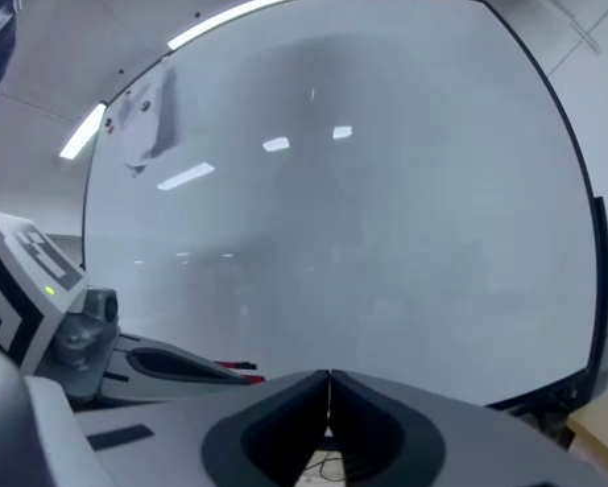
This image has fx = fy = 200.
Operator: From the viewpoint of this shot, is the point at column 272, row 209 under 42 cm away?
Robot: Yes
Operator: Compute the depth of the point at column 154, row 366 in camera coordinates. Use centimetres. A rough figure will do. Leave out the unit.
Robot: 11
Operator: From the viewpoint of this shot, is the point at column 310, row 136 under 50 cm away?
Robot: Yes
Operator: What's the range from the camera to the point at column 427, row 256 in centimetres? A rough figure will do. Leave out the unit.
Robot: 22
Operator: Roughly how far is the point at column 271, row 317 from the point at column 427, row 256 in the actual scene in centimetres? A rough figure will do. Leave out the unit.
Robot: 23
Operator: ok so the point at column 271, row 317 and the point at column 424, row 265, which one is further away from the camera in this shot
Robot: point at column 271, row 317
Operator: Camera distance of the point at column 280, row 324 in centimetres? A rough figure will do. Leave out the unit.
Robot: 26
